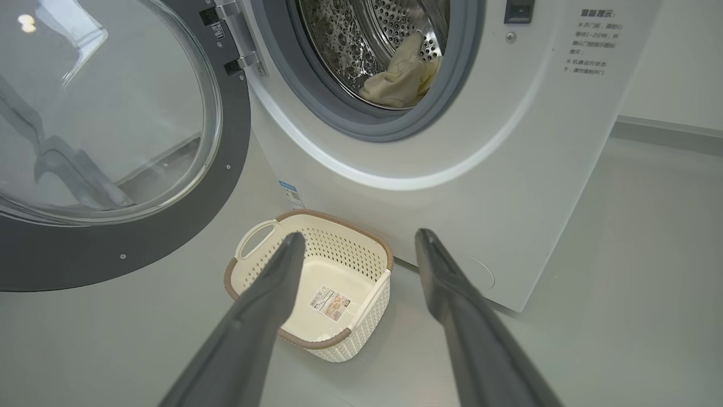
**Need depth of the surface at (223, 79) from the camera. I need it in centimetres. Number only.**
43.8

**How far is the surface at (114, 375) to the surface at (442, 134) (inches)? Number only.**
30.6

